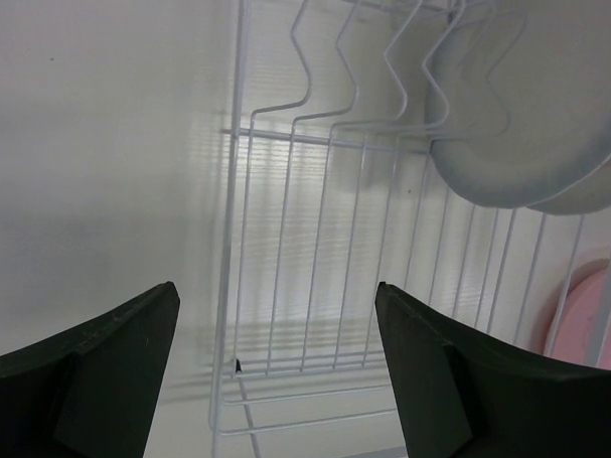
| the pale plate @ [515, 131] lateral side vs the fingertips | Right |
| the dish rack @ [230, 252] camera distance | 31.1 cm |
| sensor-to-pale plate @ [515, 131] distance | 25.5 cm |
| the dish rack @ [230, 252] left-right relation to gripper | Left |
